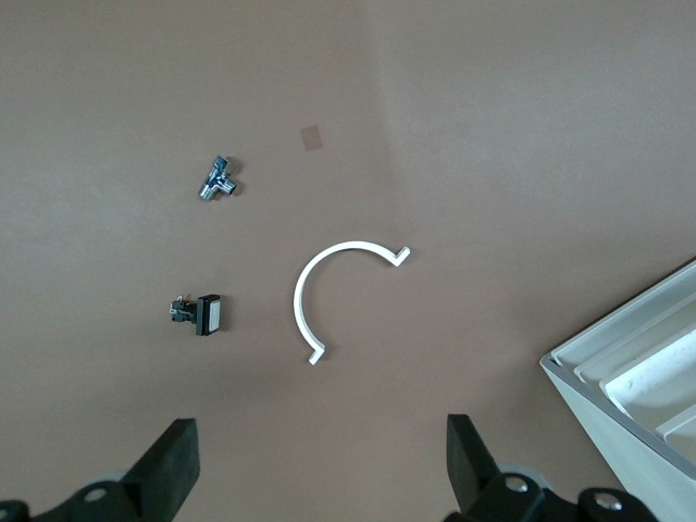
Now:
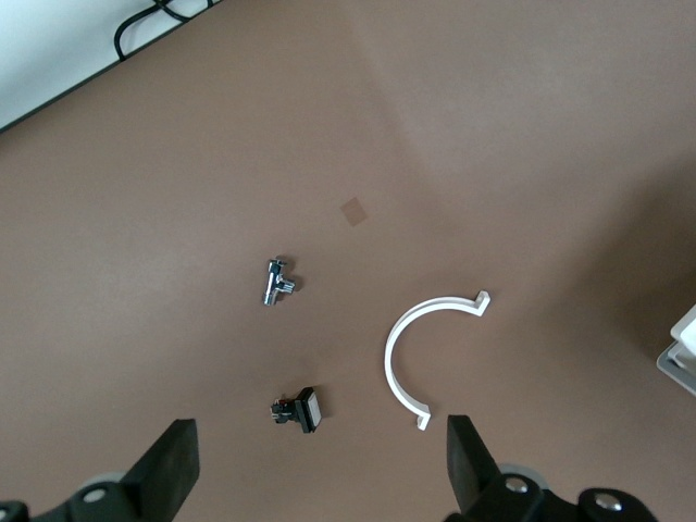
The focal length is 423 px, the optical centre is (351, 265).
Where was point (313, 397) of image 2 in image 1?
[217, 304]
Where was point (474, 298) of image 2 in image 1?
[396, 251]
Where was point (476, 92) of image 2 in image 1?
[450, 67]
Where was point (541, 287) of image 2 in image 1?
[458, 259]
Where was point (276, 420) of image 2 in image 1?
[173, 316]
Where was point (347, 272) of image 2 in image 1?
[288, 191]
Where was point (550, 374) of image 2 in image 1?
[445, 345]
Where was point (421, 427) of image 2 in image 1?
[311, 363]
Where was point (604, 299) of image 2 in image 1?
[509, 287]
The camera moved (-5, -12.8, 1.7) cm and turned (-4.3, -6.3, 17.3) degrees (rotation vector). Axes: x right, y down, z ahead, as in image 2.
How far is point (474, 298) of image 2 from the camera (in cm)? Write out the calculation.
Match in image 1: (396, 251)
Lens distortion: small
With the camera's turn undone = (396, 251) rotated by (4.3, 6.3, -17.3) degrees = (432, 199)
Shift in y = 199 − 298 = -99 px
Pixels from centre = 199 − 265 = -66 px
Depth = (focal length × move down − pixels from centre × move ahead) ÷ shift = (423 × (-12.8) − (-66) × 1.7) ÷ (-99) = (-5414.4 − (-112.2)) ÷ (-99) = -5302.2 ÷ (-99) = 53.6 cm
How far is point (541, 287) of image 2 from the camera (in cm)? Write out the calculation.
Match in image 1: (458, 259)
Lens distortion: small
With the camera's turn undone = (458, 259) rotated by (4.3, 6.3, -17.3) degrees = (497, 187)
Shift in y = 187 − 287 = -100 px
Pixels from centre = 187 − 265 = -78 px
Depth = (focal length × move down − pixels from centre × move ahead) ÷ shift = (423 × (-12.8) − (-78) × 1.7) ÷ (-100) = (-5414.4 − (-132.6)) ÷ (-100) = -5281.8 ÷ (-100) = 52.8 cm
